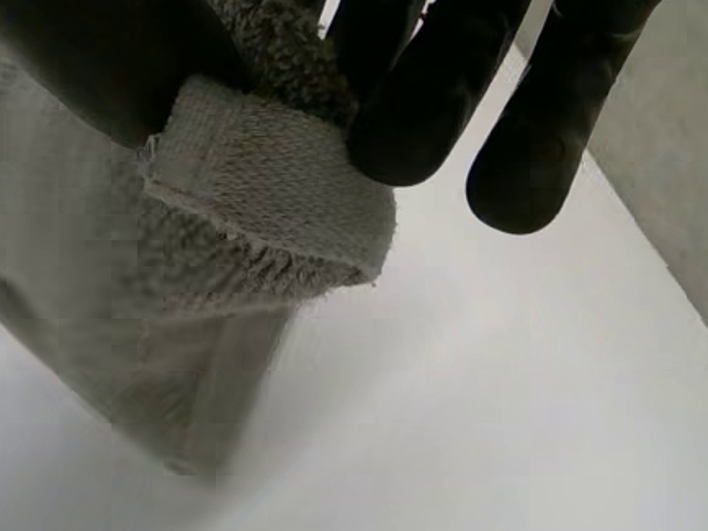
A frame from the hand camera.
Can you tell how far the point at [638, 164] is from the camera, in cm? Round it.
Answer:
65 centimeters.
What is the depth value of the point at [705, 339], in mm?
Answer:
612 millimeters.
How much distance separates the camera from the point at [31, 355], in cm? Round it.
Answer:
25 centimeters.
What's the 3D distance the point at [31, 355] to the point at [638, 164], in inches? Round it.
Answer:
23 inches.
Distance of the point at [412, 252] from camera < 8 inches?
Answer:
No.
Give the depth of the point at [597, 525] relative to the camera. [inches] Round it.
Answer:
16 inches.
